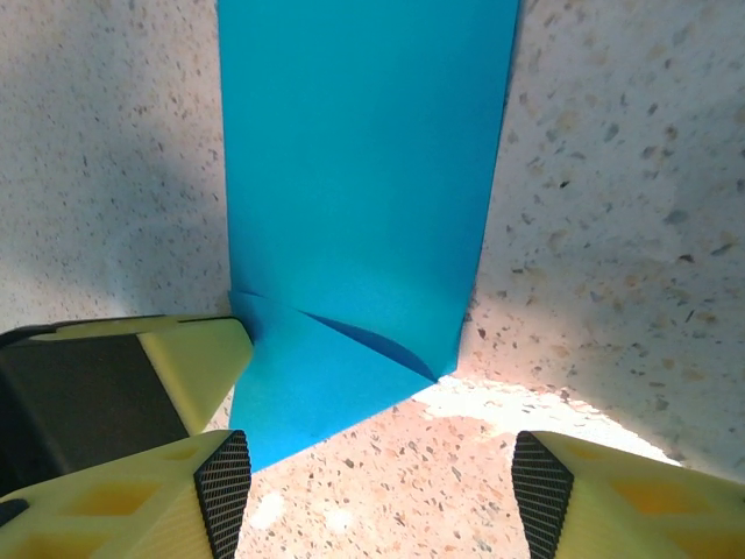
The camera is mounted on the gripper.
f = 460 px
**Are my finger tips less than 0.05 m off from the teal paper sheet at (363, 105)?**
No

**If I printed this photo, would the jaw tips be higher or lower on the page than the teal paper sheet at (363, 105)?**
Lower

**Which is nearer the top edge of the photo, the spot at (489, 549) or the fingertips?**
The fingertips

